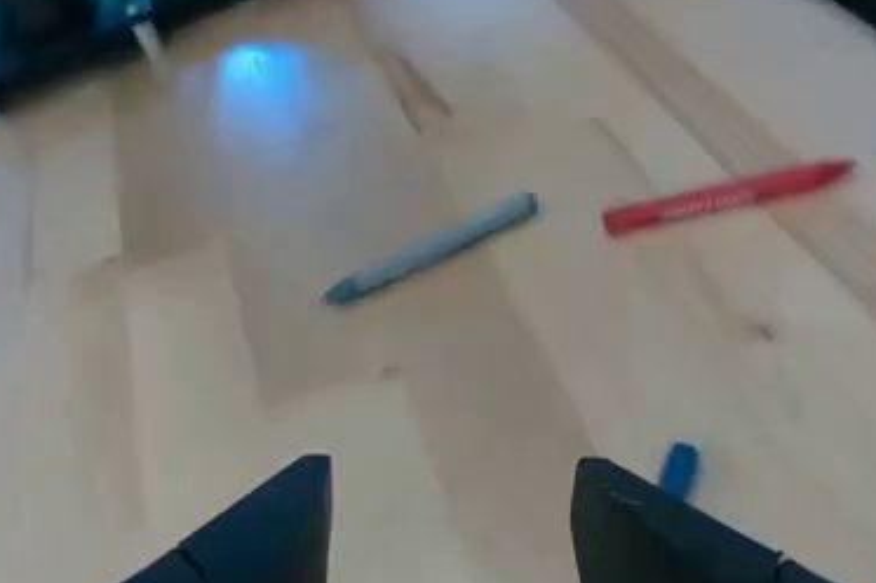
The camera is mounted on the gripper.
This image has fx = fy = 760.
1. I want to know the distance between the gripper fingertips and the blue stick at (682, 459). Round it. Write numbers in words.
Thirteen centimetres
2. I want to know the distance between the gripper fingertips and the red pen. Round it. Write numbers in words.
Twenty-two centimetres
